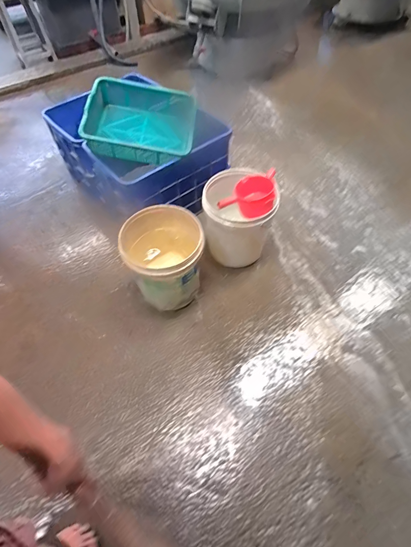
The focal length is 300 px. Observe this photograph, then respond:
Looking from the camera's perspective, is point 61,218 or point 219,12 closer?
point 61,218

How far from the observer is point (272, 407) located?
1.09 meters

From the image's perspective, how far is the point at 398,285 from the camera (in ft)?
4.58

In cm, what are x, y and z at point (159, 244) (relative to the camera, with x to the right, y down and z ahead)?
(-19.9, -12.5, 131.6)

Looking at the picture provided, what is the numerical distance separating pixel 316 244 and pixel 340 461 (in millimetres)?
926

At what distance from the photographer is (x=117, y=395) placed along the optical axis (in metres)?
1.12

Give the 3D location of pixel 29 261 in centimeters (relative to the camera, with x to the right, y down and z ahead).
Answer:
(-87.7, -6.1, 148.6)

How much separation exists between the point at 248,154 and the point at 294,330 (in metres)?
1.22

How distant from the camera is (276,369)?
115.4 cm

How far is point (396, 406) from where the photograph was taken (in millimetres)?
1093

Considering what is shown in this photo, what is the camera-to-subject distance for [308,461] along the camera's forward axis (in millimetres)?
1012

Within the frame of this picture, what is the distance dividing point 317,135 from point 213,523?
2.25 metres

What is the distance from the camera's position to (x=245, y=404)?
43.07 inches

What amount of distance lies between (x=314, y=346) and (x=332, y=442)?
330 millimetres

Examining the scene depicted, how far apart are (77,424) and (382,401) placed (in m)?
1.08

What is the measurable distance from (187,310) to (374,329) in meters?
0.77

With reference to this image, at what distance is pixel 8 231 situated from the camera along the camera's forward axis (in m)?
1.62

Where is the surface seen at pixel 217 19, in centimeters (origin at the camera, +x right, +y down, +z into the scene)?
(8.0, -177.8, 217.2)

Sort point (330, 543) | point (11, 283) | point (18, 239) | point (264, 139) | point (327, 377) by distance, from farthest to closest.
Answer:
point (264, 139) > point (18, 239) > point (11, 283) > point (327, 377) > point (330, 543)

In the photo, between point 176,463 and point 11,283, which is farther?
point 11,283

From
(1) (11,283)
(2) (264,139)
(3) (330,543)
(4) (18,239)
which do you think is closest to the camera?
(3) (330,543)

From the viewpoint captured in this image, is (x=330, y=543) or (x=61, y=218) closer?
(x=330, y=543)

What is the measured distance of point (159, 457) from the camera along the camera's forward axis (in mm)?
1002
